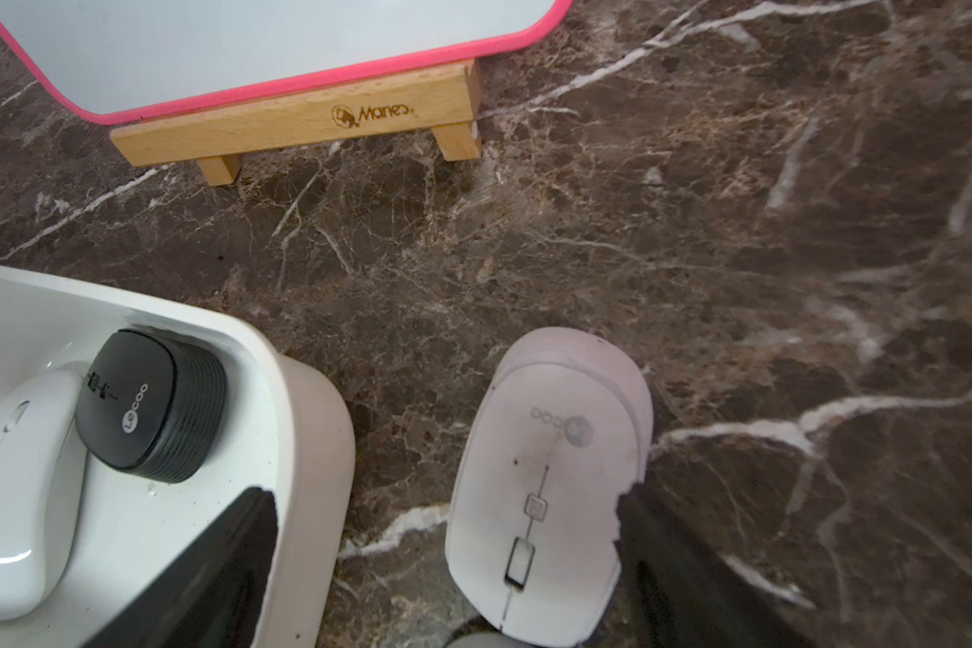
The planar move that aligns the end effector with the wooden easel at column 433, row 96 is 0.4 cm left and 6.9 cm up.
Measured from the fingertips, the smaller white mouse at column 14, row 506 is 23.7 cm away.
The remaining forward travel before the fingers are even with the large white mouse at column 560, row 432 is 4.1 cm.
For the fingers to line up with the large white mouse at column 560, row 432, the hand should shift 3.9 cm right.
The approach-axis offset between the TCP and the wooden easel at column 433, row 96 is 11.7 cm.
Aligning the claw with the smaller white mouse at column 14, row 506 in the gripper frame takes 20.4 cm left and 9.8 cm down.
